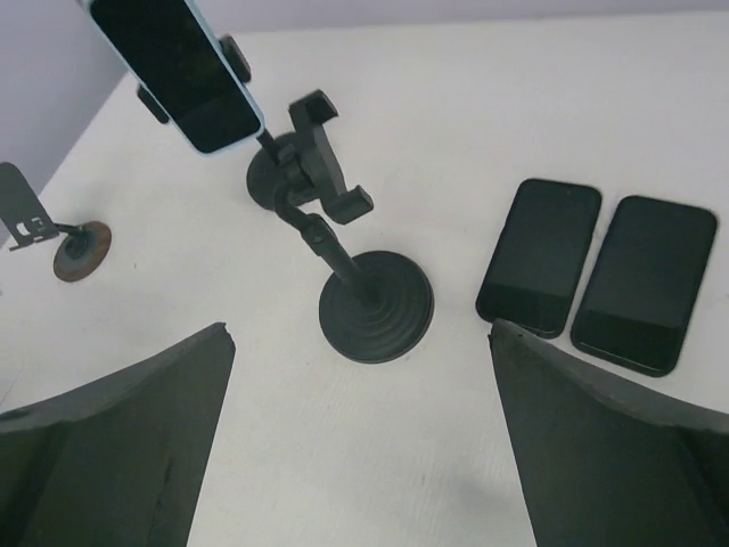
Q: Depth reading at the point at (426,245)?
a: 44.3cm
b: 23.0cm
A: a
Q: Looking at this photo, is the point at (624,494) farther from the camera than the point at (654,287)?
a: No
b: Yes
A: a
Q: Tell me how far into the scene the point at (238,82) sits, measured from the camera.
a: 10.9cm
b: 5.9cm
c: 20.3cm
d: 37.8cm
A: d
Q: Check if the point at (25,507) is closer to camera than the point at (147,42).
a: No
b: Yes
A: b
